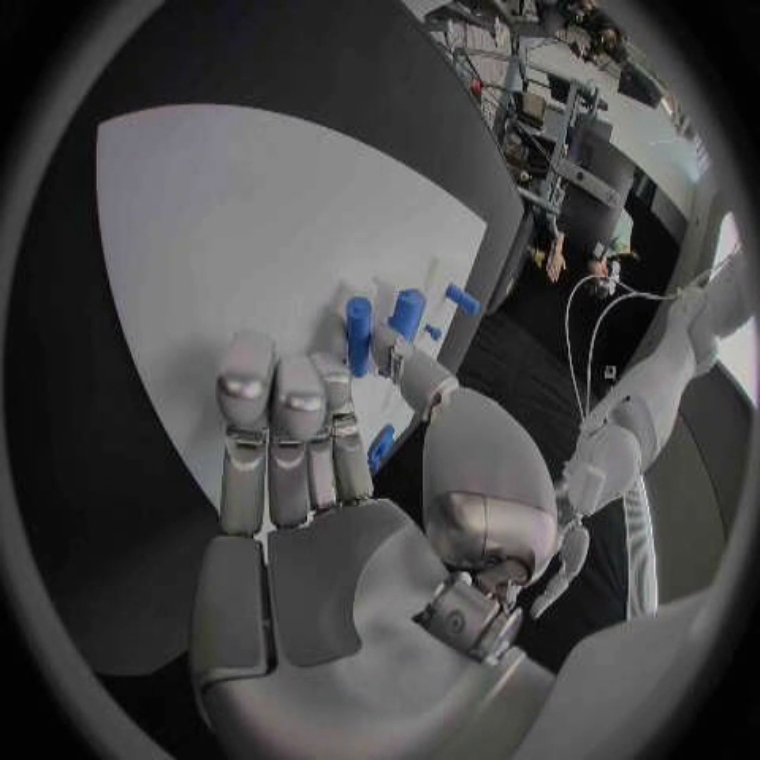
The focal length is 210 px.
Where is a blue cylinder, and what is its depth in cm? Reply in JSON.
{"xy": [357, 309], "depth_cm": 11.7}
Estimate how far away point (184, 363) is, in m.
0.07
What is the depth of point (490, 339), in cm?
180.6
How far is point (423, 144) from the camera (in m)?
0.11
